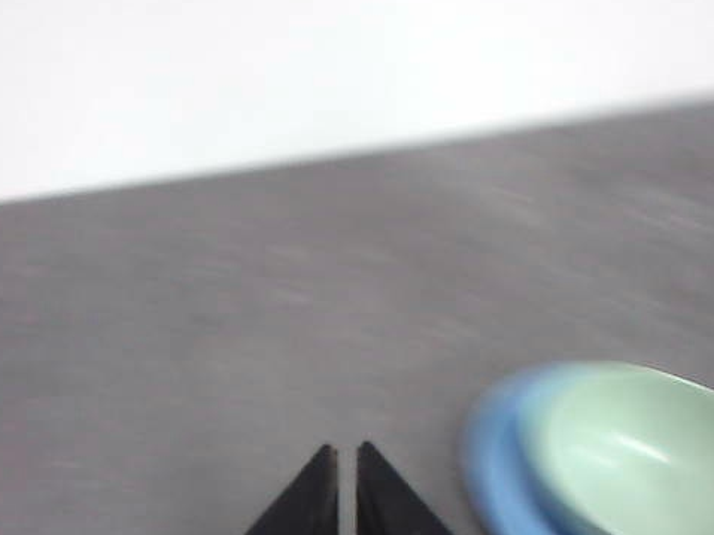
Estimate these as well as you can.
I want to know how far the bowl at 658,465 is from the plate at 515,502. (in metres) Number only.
0.099
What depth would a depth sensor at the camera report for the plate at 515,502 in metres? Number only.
0.410
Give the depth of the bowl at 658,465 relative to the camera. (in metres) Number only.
0.431
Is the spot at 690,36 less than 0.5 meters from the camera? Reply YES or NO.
NO
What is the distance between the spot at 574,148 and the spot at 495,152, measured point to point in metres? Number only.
0.100
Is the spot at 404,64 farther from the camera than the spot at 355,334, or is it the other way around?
spot at 404,64
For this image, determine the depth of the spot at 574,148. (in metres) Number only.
0.859
